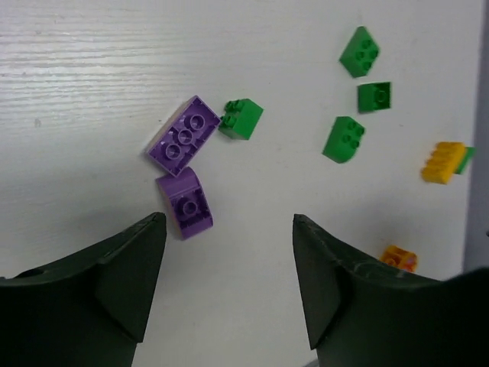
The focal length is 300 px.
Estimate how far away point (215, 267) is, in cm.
31.1
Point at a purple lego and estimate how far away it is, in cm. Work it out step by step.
Pixel: (184, 134)
Opposite edges: (159, 164), (207, 106)
Apparent size = √((207 - 159)² + (164 - 106)²) = 75 px
Physical size ≈ 6.4 cm
Depth = focal length × physical size / apparent size = 300 × 6.4 / 75 = 25.6 cm
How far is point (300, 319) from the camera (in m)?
0.38
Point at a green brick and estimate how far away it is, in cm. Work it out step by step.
Pixel: (361, 53)
Opposite edges: (347, 45), (374, 61)
Apparent size = √((374 - 347)² + (61 - 45)²) = 31 px
Physical size ≈ 3.6 cm
Depth = focal length × physical size / apparent size = 300 × 3.6 / 31 = 34.8 cm
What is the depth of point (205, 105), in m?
0.25
